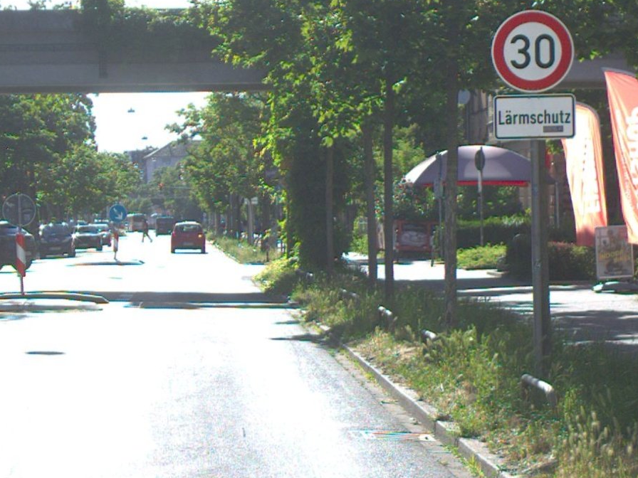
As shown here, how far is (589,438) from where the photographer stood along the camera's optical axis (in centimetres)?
1528

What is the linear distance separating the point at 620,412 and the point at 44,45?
4087 cm

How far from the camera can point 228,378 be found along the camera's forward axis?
80.2 ft

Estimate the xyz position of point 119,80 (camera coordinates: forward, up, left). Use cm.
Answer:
(5563, 361, 454)

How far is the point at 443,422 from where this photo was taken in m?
19.6

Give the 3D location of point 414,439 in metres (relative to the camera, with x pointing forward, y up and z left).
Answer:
(18.41, -1.50, -0.72)

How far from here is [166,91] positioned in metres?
59.6

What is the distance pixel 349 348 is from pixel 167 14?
25776 mm

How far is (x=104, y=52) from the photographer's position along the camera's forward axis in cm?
5560

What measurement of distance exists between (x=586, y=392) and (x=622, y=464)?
155 inches

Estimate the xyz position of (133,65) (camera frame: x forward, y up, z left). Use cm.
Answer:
(5564, 395, 424)

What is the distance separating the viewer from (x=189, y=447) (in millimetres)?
17070

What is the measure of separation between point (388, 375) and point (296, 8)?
1370 cm

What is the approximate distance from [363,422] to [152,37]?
36.0m

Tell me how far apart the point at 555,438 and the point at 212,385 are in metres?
8.17

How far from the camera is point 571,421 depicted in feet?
51.0

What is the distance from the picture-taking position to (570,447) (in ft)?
50.9

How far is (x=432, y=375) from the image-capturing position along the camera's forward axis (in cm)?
2261
